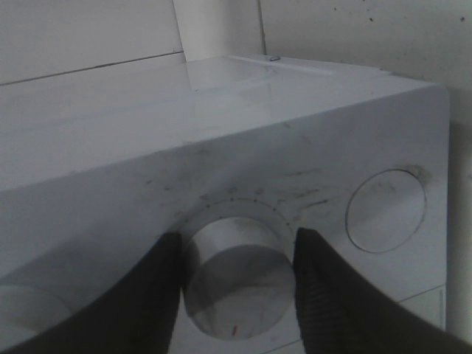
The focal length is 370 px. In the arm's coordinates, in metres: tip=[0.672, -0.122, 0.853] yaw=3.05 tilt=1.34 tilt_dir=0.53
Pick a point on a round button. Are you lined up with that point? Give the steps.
Round button: at (386, 209)
Where the gripper would land if lowered vertically: (236, 258)
Error right in the image ≈ -0.008 m (measured in the arm's xy plane; from this camera angle, the point appears right of the landing spot)
Error up in the image ≈ -0.013 m (measured in the arm's xy plane; from this camera angle, the point appears above the landing spot)
Image right, in the arm's axes = (cos(yaw), sin(yaw)) = (cos(3.05), sin(3.05)) = (-0.996, 0.091)
Image up, in the arm's axes = (-sin(yaw), cos(yaw)) = (-0.091, -0.996)
Move = error right * image right + error up * image up = -0.008 * (-0.996, 0.091) + (-0.013) * (-0.091, -0.996) = (0.009, 0.012) m
Target = tip + move = (0.672, -0.122) + (0.009, 0.012) = (0.681, -0.110) m
Length of the move = sqrt(0.009^2 + 0.012^2) = 0.015 m
Lined up (within 0.02 m)? 0.015 < 0.02, so yes
